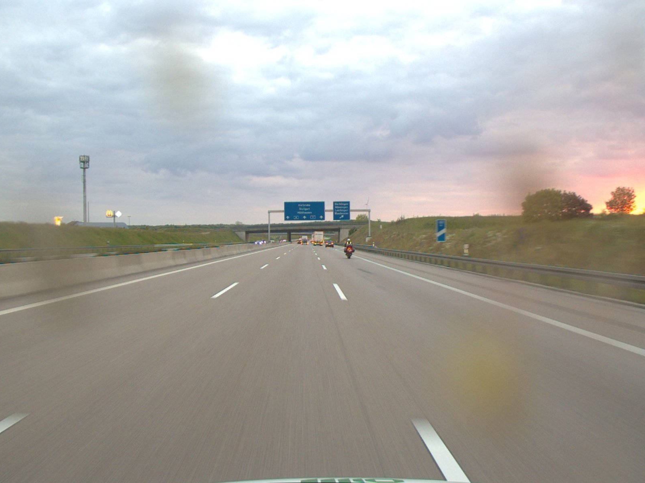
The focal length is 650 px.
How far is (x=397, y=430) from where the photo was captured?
5.27 m

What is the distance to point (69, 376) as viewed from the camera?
23.5 ft

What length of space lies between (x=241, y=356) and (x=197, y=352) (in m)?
0.69

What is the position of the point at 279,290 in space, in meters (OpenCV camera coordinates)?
(-1.28, 1.41, 19.59)

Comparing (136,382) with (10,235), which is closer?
(136,382)

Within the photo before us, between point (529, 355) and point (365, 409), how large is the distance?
12.7 ft

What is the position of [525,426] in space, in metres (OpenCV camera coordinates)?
(1.69, 1.47, 5.45)

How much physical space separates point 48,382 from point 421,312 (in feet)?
29.2

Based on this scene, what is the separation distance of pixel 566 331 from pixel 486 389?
5173mm

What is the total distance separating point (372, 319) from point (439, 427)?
7280mm

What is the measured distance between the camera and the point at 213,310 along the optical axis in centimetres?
1394

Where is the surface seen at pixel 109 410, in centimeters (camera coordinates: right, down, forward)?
(-190, 144, 580)

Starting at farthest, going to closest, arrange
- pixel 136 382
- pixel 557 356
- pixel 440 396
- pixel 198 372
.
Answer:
pixel 557 356
pixel 198 372
pixel 136 382
pixel 440 396

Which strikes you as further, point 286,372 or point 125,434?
point 286,372

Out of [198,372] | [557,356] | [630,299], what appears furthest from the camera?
[630,299]

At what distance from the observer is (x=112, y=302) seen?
15.3m

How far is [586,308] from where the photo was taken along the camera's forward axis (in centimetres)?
1535

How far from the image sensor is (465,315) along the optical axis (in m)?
13.5

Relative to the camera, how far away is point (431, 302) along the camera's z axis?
16361 millimetres

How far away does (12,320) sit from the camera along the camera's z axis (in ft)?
38.8

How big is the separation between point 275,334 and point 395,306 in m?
5.33

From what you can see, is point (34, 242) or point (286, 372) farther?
point (34, 242)

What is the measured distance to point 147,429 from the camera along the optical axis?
525cm
